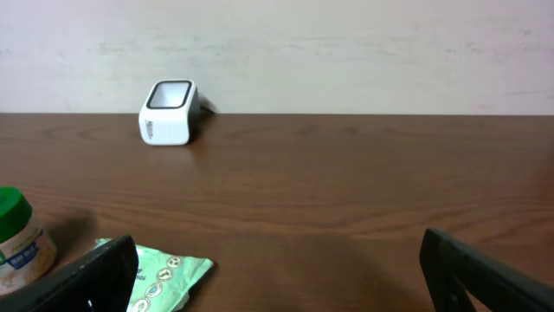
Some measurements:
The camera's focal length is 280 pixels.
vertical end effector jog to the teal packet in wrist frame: 130mm down
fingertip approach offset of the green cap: 133mm
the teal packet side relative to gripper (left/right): Left
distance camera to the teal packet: 252mm
